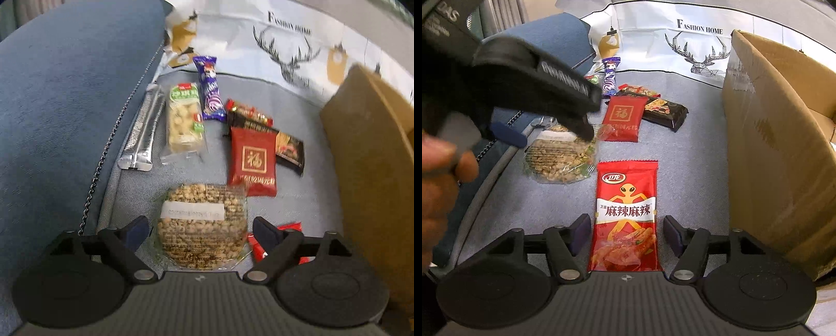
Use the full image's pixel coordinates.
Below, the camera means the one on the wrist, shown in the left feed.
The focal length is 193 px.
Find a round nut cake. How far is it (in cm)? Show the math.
Position in the image: (203, 225)
Edge pixels: (157, 224), (247, 229)
Size in the image = sqrt((247 - 157)**2 + (229 - 224)**2) = 90 px
Actual size ~ 6.3 cm
Distance from the camera = focal length * actual size / size in the image = 193 * 6.3 / 90 = 13.5 cm
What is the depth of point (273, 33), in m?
0.340
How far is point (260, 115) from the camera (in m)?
0.255
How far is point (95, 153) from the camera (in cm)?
15.5
